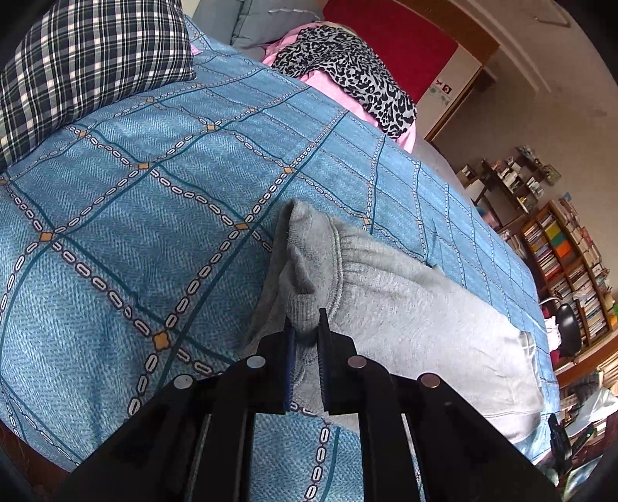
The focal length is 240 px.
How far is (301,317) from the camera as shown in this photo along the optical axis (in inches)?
4.84

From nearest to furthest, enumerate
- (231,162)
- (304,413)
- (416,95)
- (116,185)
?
1. (304,413)
2. (116,185)
3. (231,162)
4. (416,95)

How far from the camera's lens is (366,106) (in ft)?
2.763

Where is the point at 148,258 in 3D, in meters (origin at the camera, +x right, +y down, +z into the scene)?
(-0.120, 0.002, 0.152)

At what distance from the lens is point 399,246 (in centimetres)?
34.9

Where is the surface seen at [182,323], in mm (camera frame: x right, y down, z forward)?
(-83, 46, 140)

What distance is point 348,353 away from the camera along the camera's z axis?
3.42 inches

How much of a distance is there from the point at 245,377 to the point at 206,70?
64.2 cm

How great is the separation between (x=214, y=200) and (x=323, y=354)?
189mm

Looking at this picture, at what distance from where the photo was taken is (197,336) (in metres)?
0.140

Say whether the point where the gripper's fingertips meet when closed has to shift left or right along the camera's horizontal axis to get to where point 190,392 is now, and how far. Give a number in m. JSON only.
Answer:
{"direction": "left", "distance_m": 0.036}

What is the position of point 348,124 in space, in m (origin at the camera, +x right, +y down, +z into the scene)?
(0.111, -0.341, 0.547)

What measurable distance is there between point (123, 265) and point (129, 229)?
3.6cm

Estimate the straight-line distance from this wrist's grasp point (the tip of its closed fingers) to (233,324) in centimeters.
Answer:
6.1

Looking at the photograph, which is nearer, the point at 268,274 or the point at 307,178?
the point at 268,274

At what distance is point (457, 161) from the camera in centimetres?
353.8

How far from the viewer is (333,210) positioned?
30.9 cm

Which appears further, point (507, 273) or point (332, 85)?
point (332, 85)

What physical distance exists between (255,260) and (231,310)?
0.054 metres

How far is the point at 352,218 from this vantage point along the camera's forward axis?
32.1 centimetres

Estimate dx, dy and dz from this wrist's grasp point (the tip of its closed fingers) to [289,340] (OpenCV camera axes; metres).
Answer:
(-0.007, 0.001, -0.034)

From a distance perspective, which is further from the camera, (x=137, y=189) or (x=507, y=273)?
(x=507, y=273)

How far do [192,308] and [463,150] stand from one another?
4.945 meters

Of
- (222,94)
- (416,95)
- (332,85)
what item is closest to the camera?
(222,94)

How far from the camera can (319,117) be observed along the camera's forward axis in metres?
0.501

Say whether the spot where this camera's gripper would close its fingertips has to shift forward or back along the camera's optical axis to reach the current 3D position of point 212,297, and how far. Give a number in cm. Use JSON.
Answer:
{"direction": "forward", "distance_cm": 3.3}

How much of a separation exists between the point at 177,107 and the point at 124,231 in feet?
0.831
